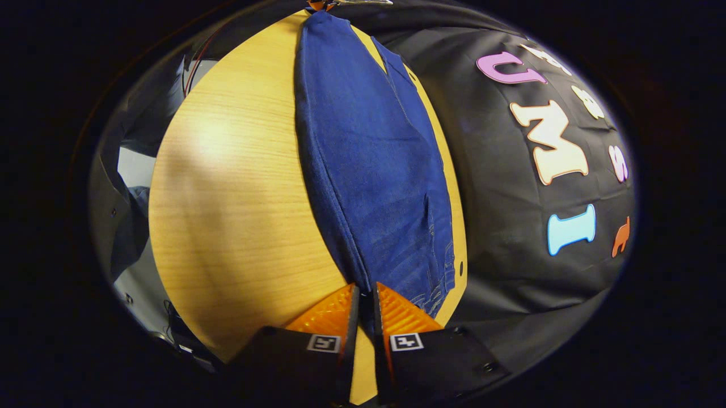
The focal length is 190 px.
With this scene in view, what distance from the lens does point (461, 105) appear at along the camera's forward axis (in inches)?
21.95

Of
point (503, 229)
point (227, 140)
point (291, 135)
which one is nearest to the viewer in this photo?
point (227, 140)

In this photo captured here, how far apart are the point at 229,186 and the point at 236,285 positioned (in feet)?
0.182

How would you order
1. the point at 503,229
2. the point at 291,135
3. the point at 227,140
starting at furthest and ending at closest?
the point at 503,229, the point at 291,135, the point at 227,140

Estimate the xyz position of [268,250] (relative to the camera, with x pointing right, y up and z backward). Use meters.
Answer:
(-0.050, -0.025, -0.084)

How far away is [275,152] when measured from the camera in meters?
0.093

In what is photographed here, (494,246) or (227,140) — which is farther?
(494,246)

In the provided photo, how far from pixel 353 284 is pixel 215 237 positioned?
9.7 cm

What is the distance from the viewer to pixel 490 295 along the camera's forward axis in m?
0.551

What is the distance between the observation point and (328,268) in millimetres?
113

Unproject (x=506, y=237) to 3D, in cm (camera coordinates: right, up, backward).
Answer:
(53.0, -12.2, -51.4)

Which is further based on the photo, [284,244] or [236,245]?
[284,244]

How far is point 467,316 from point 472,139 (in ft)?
2.982

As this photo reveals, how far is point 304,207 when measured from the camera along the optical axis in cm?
10.6

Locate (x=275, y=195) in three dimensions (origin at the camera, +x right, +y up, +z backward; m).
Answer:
(-0.049, 0.008, -0.091)

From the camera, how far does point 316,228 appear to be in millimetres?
111

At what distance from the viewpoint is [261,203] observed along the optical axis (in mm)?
84

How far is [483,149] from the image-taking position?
0.550m

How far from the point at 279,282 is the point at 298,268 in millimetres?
15

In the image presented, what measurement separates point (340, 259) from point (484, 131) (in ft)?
2.424

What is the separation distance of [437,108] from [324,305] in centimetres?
84.9

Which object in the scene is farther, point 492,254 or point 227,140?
point 492,254

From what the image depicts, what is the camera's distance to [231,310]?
0.057m
